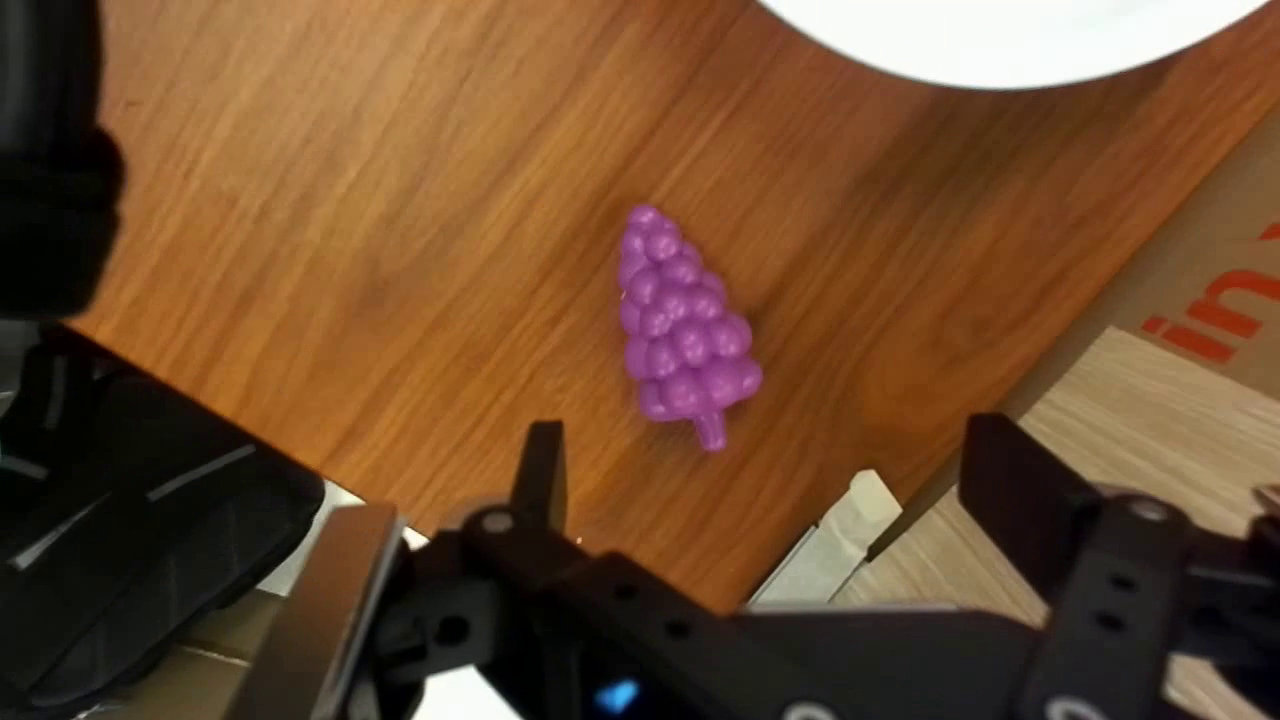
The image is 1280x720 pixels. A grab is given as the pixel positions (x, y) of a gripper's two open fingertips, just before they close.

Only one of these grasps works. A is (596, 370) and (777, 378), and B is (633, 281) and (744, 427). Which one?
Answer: A

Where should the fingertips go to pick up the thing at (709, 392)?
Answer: [[593, 363], [764, 291]]

